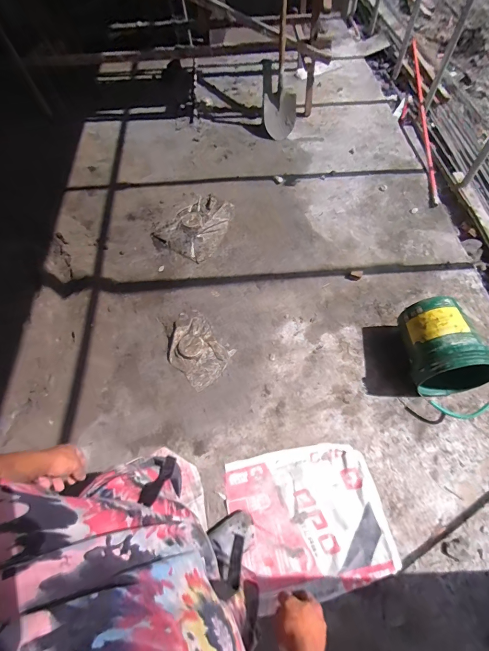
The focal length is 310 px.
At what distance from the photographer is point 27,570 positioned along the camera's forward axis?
0.601ft

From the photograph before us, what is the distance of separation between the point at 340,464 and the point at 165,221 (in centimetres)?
156.2

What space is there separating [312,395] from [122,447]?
0.81 meters

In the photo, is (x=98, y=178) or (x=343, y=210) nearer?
(x=343, y=210)

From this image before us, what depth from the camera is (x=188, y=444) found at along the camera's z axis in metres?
1.25

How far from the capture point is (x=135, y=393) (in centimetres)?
136.2

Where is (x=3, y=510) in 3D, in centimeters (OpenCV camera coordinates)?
(-16.7, 12.8, 21.4)

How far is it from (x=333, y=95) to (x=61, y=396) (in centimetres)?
254.6

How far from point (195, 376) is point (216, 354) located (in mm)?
135

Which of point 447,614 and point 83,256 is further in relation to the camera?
point 83,256

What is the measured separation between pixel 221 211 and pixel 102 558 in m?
1.81

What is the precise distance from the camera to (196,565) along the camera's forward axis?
1.104 ft

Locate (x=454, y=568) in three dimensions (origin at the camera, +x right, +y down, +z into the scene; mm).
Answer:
(699, 813, 1020)

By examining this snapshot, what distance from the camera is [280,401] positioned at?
1.32 m

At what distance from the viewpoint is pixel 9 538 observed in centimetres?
19.7

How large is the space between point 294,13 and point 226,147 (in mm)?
891

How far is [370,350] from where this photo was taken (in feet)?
4.65

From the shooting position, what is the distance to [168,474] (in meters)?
0.63

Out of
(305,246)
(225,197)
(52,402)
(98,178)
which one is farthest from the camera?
(98,178)

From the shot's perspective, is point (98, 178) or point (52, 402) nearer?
point (52, 402)

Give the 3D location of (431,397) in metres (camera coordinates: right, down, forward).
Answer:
(0.774, 0.299, 1.285)

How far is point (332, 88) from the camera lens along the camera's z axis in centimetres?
224.0

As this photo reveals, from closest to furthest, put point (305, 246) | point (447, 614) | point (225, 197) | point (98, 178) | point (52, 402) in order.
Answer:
point (447, 614), point (52, 402), point (305, 246), point (225, 197), point (98, 178)
